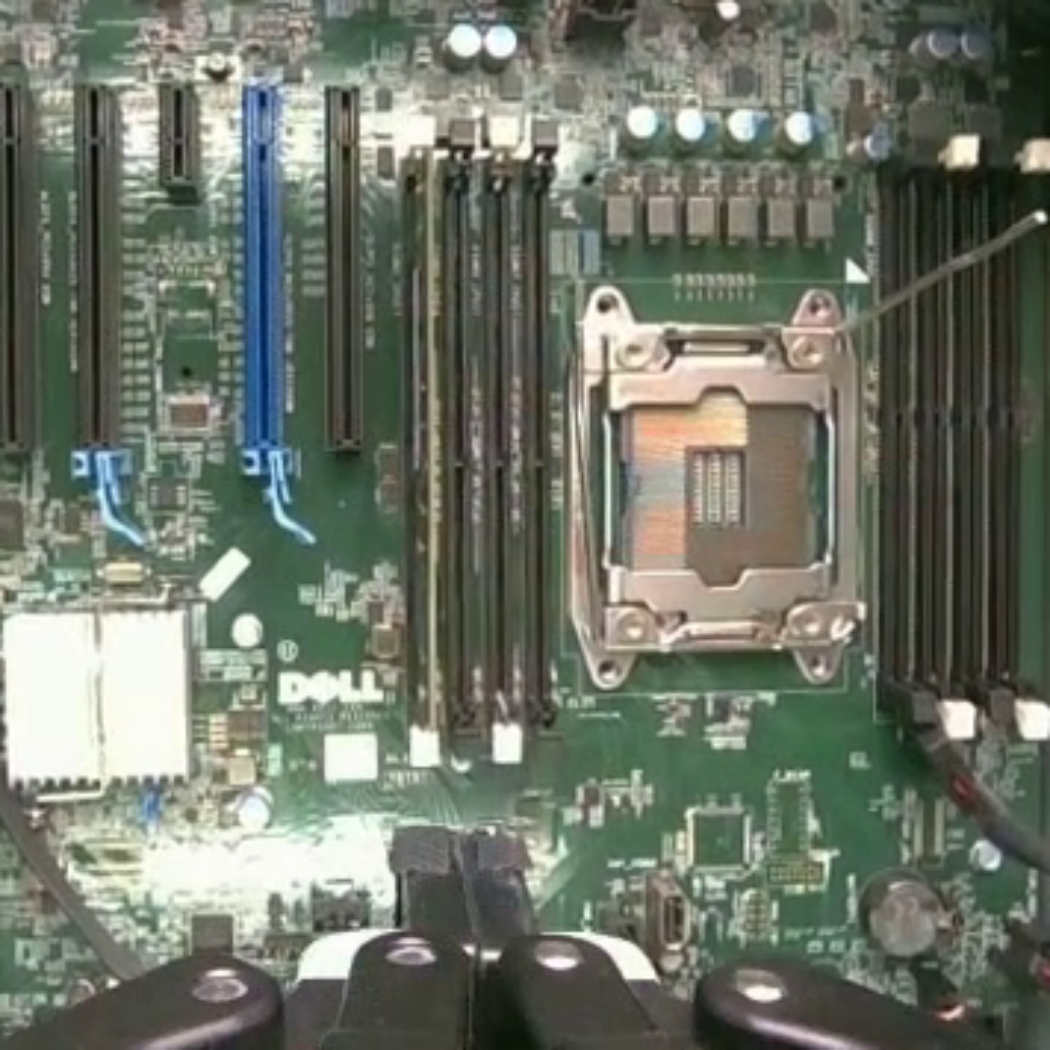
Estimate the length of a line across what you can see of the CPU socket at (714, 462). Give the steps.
Physical span ~ 8.4 cm
Opposite edges: (712, 327), (717, 651)
Apparent span = sqrt((717 - 712)**2 + (651 - 327)**2) = 324 px
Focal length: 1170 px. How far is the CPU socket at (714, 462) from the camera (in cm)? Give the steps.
Depth = focal length * physical span / apparent span = 1170 * 8.4 / 324 = 30.3 cm
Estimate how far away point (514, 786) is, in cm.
30.0
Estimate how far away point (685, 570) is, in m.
0.298
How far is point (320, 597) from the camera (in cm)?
29.7
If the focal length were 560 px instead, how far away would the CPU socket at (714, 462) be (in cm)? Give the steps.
Depth = focal length * physical span / apparent span = 560 * 8.4 / 324 = 14.5 cm
